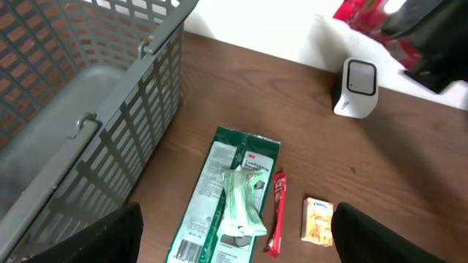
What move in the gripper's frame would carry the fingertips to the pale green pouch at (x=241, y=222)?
right: 11 millimetres; down: 233 millimetres; forward: 214 millimetres

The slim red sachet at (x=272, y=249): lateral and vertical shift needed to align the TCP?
right: 63 millimetres; down: 283 millimetres

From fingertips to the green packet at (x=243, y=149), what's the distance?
401 millimetres

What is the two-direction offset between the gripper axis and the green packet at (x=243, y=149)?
right: 16 millimetres; down: 179 millimetres

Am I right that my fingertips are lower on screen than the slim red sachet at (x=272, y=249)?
no

